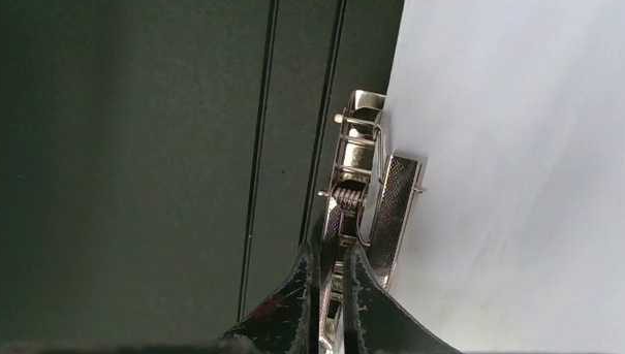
Question: Give me the depth of the black folder at (x=96, y=149).
a) 10 cm b) 17 cm
Answer: b

Question: Nearer to camera: the surface at (x=368, y=42), or the surface at (x=64, y=270)?
a) the surface at (x=64, y=270) b) the surface at (x=368, y=42)
Answer: b

Question: Assess if the surface at (x=112, y=235) is at a larger distance from the camera than the surface at (x=330, y=33).
a) Yes b) No
Answer: a

Question: How far is the surface at (x=483, y=224) away from the black folder at (x=96, y=149)?
a) 65 cm b) 14 cm c) 141 cm d) 30 cm
Answer: b

Question: Camera-to-surface at (x=503, y=255) range?
a) 14 cm b) 10 cm c) 21 cm
Answer: a

Question: Depth to the surface at (x=489, y=35), please.
a) 2 cm b) 12 cm c) 4 cm d) 7 cm
Answer: b

Question: Find the distance between the surface at (x=483, y=224) and the camera.
a) 4 cm b) 14 cm c) 8 cm d) 25 cm
Answer: b

Question: I'm wondering how far the surface at (x=368, y=42) is from the surface at (x=64, y=270).
a) 15 cm b) 29 cm
Answer: a

